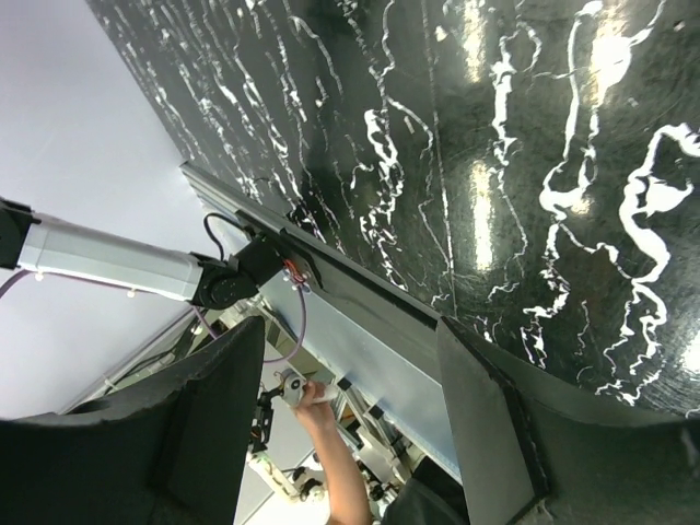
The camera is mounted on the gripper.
Q1. I'd like the distance from the camera to the spot at pixel 586,400. Tell me briefly.
A1. Roughly 76 millimeters from the viewpoint.

Q2. Which of the spot at pixel 185,459 and the spot at pixel 125,65 is at the front, depth-wise? Tell me briefly.
A2. The spot at pixel 185,459 is closest.

Q3. Which object has the greater depth, the spot at pixel 461,187 or the spot at pixel 170,400? Tell me briefly.
A3. My answer is the spot at pixel 461,187.

Q4. The spot at pixel 170,400 to the spot at pixel 547,149, how far? Tell me briefly.
A4. Just about 198 millimeters.

Q5. Let me know the depth of the spot at pixel 433,35. Tell me briefly.
A5. 210 millimeters from the camera.

Q6. Give me the depth of the spot at pixel 547,149. Tell me briefly.
A6. That's 206 millimeters.

